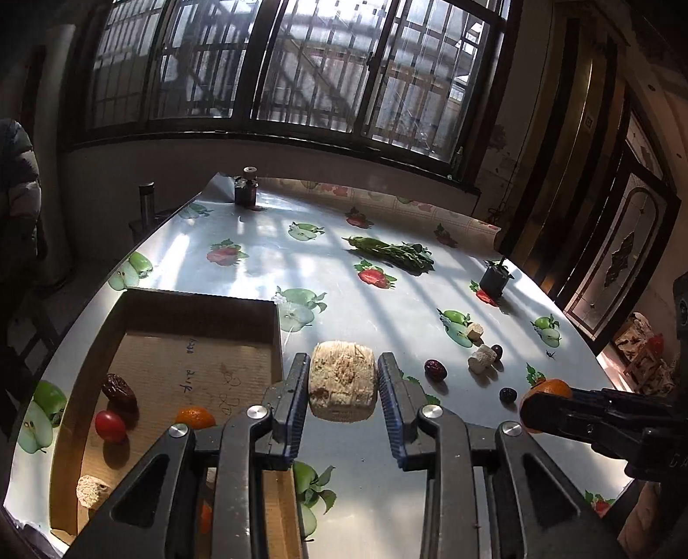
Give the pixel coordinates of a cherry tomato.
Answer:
(110, 426)

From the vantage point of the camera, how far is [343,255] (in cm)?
51.8

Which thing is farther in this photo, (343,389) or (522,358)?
(522,358)

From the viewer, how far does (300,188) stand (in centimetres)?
69.5

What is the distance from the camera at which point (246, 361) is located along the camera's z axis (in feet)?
0.871

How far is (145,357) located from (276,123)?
1.335m

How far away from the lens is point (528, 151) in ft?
3.905

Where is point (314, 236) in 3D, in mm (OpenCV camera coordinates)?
(-62, -90, 558)

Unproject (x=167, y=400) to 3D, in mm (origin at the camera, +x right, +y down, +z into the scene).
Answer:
(-169, 113, 196)

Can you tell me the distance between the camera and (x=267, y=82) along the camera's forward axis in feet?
3.548

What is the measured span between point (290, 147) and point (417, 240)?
841 millimetres

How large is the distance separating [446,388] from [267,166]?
1.238 metres

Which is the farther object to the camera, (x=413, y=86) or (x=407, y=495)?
(x=413, y=86)

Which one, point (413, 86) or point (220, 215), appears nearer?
point (220, 215)

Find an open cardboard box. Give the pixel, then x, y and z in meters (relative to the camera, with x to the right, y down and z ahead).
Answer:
(128, 308), at (-0.265, 0.032, 0.250)

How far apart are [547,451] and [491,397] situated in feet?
0.410

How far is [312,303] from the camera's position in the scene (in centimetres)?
37.6

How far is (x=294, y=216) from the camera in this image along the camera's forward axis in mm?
630

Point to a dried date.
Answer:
(120, 391)

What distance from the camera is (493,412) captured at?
0.898 feet
